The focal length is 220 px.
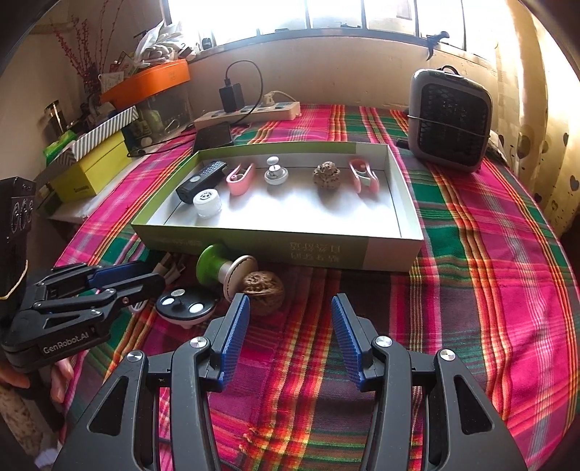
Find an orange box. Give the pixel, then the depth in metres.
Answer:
(149,80), 0.358 metres

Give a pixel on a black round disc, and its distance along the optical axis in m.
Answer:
[186,308], 0.129 m

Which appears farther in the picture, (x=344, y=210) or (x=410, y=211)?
(x=344, y=210)

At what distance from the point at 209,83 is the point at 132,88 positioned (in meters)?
0.239

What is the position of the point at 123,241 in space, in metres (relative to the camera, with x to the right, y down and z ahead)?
(-0.201, -0.002, 0.218)

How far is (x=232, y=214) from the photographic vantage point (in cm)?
21.6

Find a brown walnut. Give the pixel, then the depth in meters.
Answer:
(262,287), 0.132 meters

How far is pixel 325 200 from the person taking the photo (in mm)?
213

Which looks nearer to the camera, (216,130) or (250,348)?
(250,348)

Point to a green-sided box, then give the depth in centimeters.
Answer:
[392,249], 13.3 centimeters

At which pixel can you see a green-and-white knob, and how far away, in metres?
(224, 270), 0.141 metres

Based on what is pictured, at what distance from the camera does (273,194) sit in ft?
0.755

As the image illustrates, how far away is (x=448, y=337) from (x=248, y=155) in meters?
0.276

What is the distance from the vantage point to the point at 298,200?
21.8 cm

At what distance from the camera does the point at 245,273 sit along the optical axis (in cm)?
13.7

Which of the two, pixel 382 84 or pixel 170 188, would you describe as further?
pixel 382 84

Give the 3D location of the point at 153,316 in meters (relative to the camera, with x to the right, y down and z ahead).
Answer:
(-0.108, 0.059, 0.148)

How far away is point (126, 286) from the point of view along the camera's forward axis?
0.127 metres

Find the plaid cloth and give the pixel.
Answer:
(489,271)

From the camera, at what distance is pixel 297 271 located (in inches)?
6.40

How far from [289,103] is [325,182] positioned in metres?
0.334

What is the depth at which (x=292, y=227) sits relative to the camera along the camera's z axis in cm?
19.4

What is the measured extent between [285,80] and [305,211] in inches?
19.46
